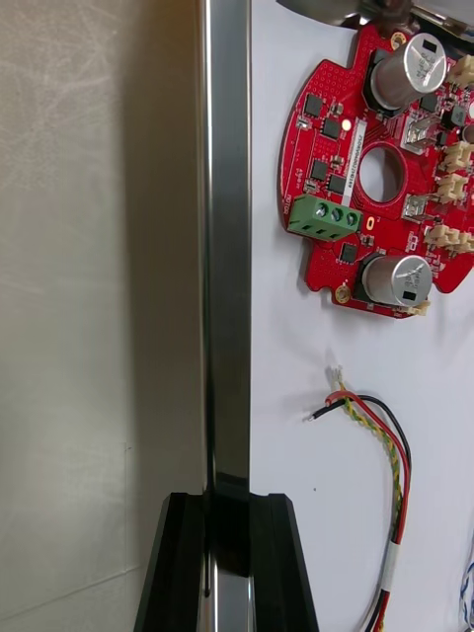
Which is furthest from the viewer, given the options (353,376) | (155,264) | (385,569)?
(385,569)

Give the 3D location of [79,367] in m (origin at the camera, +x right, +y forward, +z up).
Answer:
(-0.044, 0.114, -0.015)

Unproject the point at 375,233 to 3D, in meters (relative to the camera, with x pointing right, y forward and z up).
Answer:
(0.057, 0.152, 0.032)

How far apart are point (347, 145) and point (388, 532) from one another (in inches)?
7.30

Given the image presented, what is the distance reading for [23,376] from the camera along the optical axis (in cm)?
10.7

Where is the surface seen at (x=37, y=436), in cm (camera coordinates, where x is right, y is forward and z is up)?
(-5.5, 11.1, -3.5)

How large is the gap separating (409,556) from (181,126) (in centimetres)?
23.6

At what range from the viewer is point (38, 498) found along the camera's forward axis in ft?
0.375

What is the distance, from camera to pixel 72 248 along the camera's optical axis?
0.108 meters

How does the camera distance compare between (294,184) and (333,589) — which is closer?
(294,184)

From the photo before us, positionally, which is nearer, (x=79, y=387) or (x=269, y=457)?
(x=79, y=387)

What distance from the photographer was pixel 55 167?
0.103m

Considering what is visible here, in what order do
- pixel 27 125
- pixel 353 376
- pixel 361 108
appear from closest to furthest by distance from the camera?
pixel 27 125, pixel 361 108, pixel 353 376

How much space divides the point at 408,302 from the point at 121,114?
0.378ft

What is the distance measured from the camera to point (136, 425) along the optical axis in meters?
0.125

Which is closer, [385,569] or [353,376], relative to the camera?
[353,376]

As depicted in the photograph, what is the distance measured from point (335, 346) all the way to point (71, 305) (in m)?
0.102

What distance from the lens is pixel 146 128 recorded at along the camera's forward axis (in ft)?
0.368

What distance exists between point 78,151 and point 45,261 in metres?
0.031

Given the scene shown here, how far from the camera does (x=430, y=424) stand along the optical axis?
0.647 feet

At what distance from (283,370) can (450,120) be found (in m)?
0.120

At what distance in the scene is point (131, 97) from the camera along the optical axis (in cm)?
10.9

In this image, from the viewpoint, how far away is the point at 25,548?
4.52 inches
